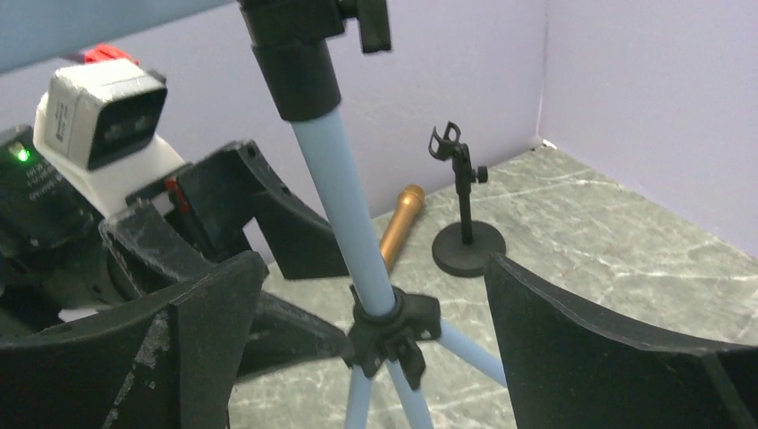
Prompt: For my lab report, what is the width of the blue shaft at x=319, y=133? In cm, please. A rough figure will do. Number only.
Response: 2

